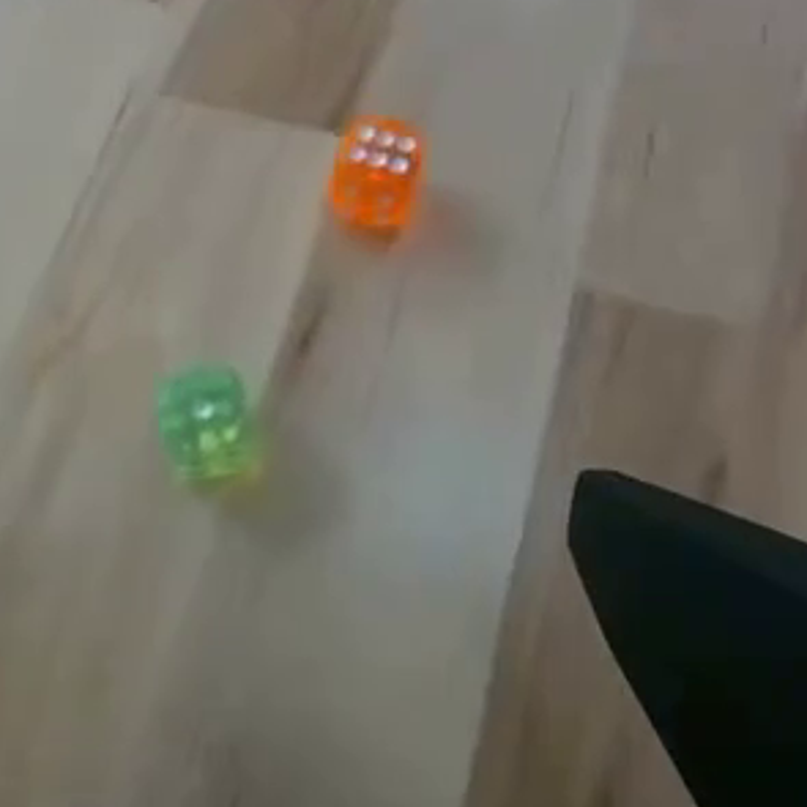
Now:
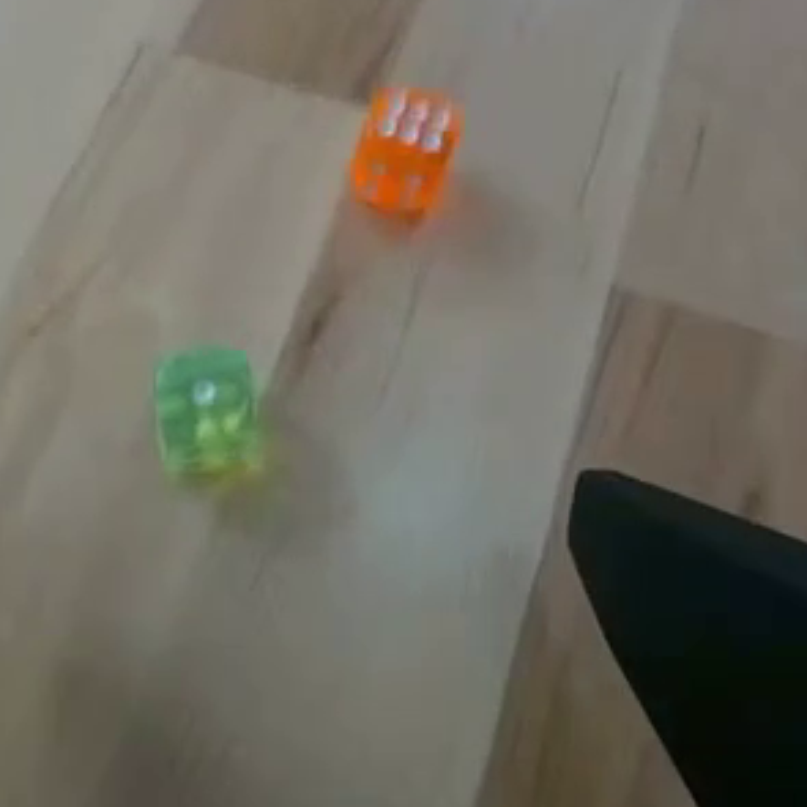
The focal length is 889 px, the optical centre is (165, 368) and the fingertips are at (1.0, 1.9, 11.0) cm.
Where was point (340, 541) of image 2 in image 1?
[335, 539]
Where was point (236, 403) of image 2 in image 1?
[232, 417]
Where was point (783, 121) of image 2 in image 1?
[731, 119]
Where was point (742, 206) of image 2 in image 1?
[695, 203]
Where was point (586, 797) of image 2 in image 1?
[567, 770]
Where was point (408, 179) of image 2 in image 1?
[380, 199]
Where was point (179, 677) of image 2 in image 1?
[192, 672]
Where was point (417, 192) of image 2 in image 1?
[389, 211]
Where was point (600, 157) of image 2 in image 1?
[560, 165]
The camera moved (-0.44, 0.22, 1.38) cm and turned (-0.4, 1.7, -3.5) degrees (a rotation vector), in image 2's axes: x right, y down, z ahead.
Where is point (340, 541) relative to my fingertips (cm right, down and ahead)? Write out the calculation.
Same point in image 1: (335, 539)
Lens distortion: small
Corrected for the turn = (335, 539) rotated by (0.4, -1.7, 3.5) degrees = (297, 541)
Shift in x = 297 − 340 = -43 px
Pixels from centre = 297 − 165 = 132 px
Depth = (focal length × move right − pixels from centre × move ahead) ÷ shift = (889 × (-0.44) − 132 × 1.38) ÷ (-43) = (-391.16 − 182.16) ÷ (-43) = -573.32 ÷ (-43) = 13.3 cm
Right of the camera = (x − centre x) × depth ÷ focal length = (340 − 165) × 13.3 ÷ 889 = 2.6 cm
Down from the camera = (y − centre y) × depth ÷ focal length = (541 − 368) × 13.3 ÷ 889 = 2.6 cm
From the fingertips = (right, down, depth) − fingertips = (2.6, 2.6, 13.3) − (1.0, 1.9, 11.0) = (1.6, 0.7, 2.3) cm
Would the fingertips close on that exact spot? no
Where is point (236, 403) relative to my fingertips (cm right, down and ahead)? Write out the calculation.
Same point in image 1: (232, 417)
Lens distortion: small
Corrected for the turn = (232, 417) rotated by (0.4, -1.7, 3.5) degrees = (203, 414)
Shift in x = 203 − 236 = -33 px
Pixels from centre = 203 − 165 = 38 px
Depth = (focal length × move right − pixels from centre × move ahead) ÷ shift = (889 × (-0.44) − 38 × 1.38) ÷ (-33) = (-391.16 − 52.44) ÷ (-33) = -443.6 ÷ (-33) = 13.4 cm
Right of the camera = (x − centre x) × depth ÷ focal length = (236 − 165) × 13.4 ÷ 889 = 1.1 cm
Down from the camera = (y − centre y) × depth ÷ focal length = (403 − 368) × 13.4 ÷ 889 = 0.5 cm
From the fingertips = (right, down, depth) − fingertips = (1.1, 0.5, 13.4) − (1.0, 1.9, 11.0) = (0.1, -1.4, 2.4) cm
Would the fingertips close on that exact spot? no
